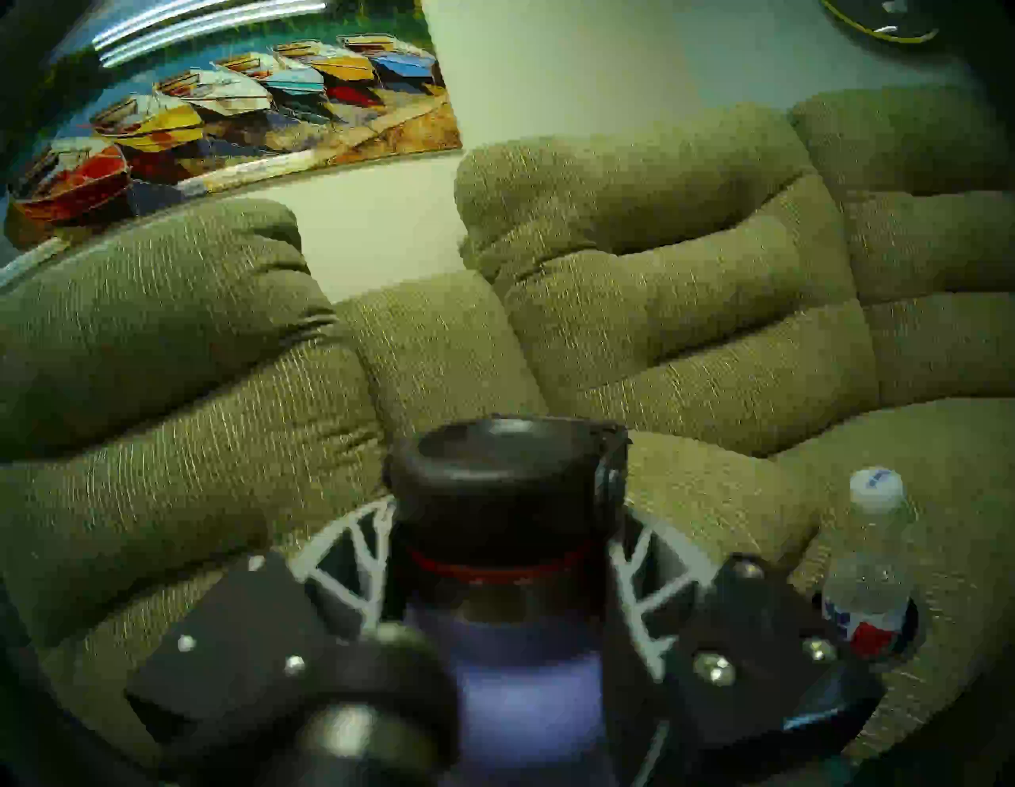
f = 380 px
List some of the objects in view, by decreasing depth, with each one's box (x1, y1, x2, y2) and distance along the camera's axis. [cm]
- boat painting: [272, 40, 377, 82], 78.6 cm
- boat painting: [213, 52, 325, 96], 74.0 cm
- boat painting: [153, 69, 273, 117], 68.2 cm

